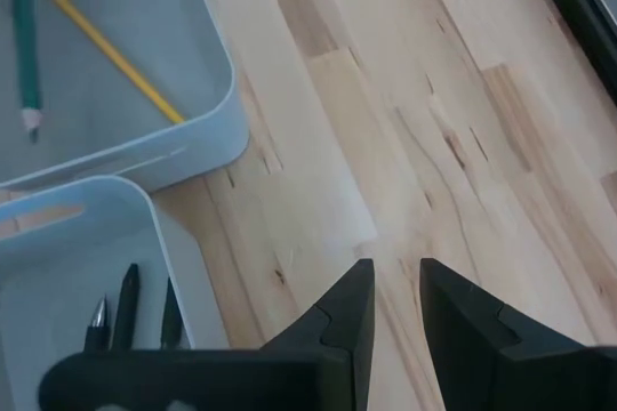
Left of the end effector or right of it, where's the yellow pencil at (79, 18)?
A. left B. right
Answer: A.
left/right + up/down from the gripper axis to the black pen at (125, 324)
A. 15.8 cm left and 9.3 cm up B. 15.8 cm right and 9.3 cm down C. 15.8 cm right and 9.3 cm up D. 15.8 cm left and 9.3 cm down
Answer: D.
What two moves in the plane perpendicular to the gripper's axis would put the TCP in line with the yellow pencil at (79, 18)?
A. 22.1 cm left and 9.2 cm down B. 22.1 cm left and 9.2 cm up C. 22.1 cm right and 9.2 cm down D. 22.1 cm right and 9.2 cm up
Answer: B.
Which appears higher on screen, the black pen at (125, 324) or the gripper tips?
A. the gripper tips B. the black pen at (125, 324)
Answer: A.
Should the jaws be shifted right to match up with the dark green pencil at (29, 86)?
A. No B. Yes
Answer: A.
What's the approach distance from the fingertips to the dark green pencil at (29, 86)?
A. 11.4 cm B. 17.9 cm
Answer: B.
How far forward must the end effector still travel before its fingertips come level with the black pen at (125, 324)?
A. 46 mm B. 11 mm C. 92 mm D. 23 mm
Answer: C.
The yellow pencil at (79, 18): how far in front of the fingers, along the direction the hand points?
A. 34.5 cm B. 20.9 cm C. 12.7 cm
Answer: B.
